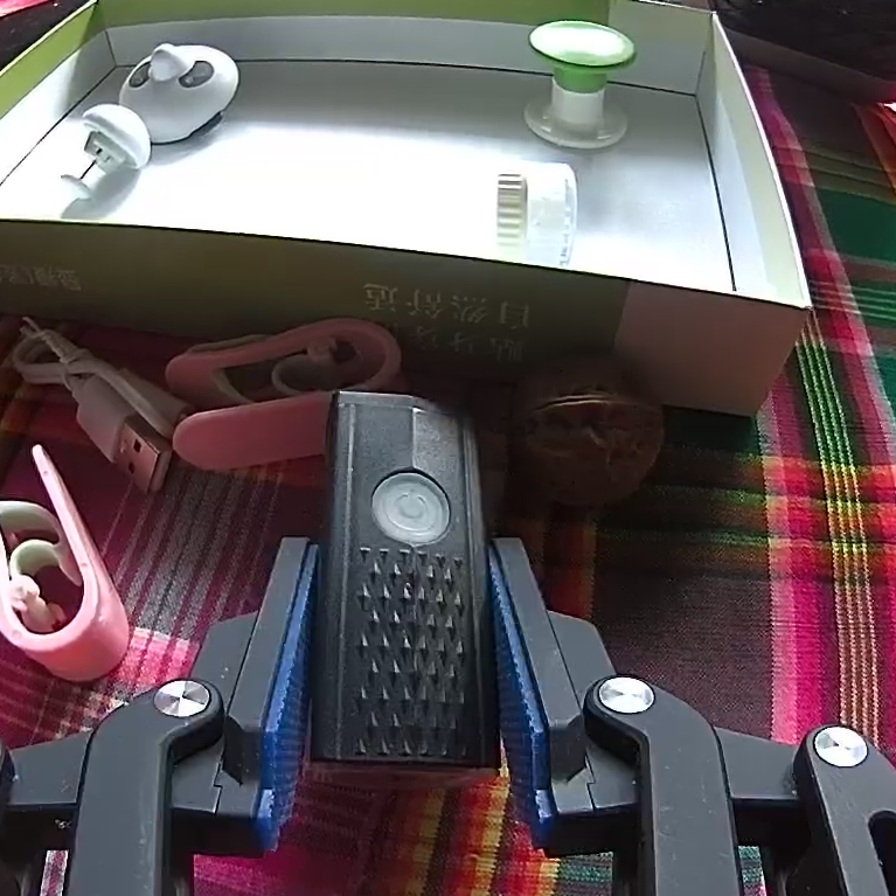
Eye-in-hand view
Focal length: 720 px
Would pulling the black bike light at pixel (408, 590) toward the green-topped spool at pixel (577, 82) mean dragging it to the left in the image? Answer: no
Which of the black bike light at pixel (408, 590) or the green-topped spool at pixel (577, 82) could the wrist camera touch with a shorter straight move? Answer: the black bike light
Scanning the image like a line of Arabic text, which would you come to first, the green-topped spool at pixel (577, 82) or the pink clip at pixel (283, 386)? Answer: the green-topped spool
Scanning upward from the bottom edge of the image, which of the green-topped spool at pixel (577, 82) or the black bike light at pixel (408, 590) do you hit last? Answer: the green-topped spool
